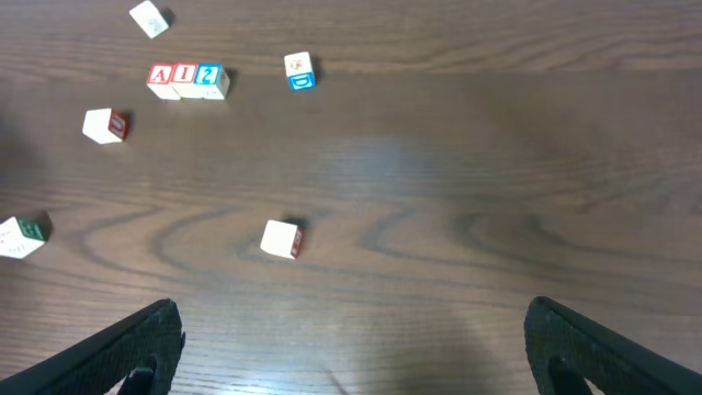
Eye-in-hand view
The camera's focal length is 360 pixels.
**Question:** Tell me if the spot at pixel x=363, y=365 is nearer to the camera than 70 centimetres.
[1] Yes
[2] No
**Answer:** [1]

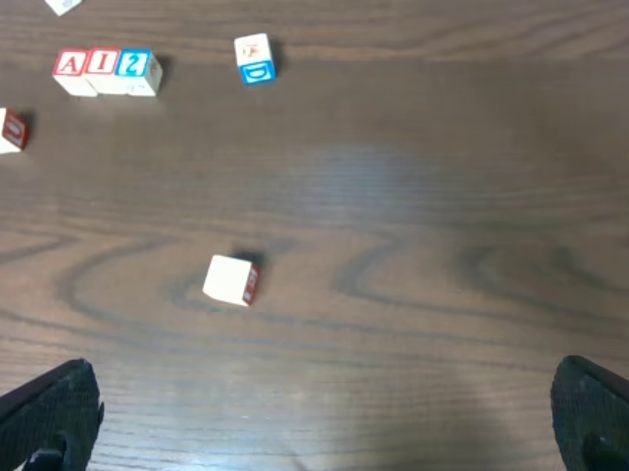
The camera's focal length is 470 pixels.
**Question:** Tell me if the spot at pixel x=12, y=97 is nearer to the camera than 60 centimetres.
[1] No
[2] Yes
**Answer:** [2]

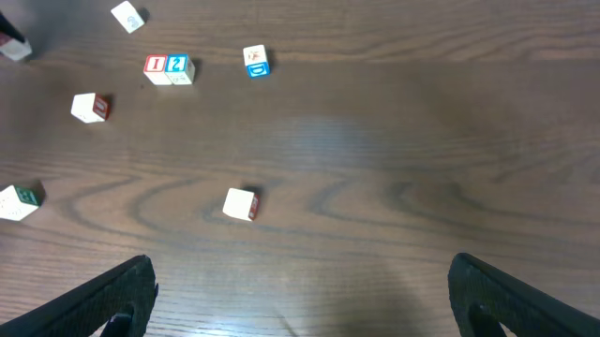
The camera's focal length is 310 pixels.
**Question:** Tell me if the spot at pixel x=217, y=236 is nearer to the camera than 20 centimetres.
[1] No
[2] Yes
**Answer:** [1]

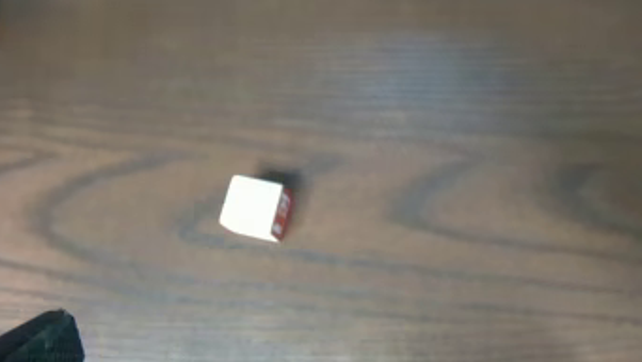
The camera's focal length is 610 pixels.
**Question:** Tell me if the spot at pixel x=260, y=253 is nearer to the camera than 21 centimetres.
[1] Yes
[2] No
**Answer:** [2]

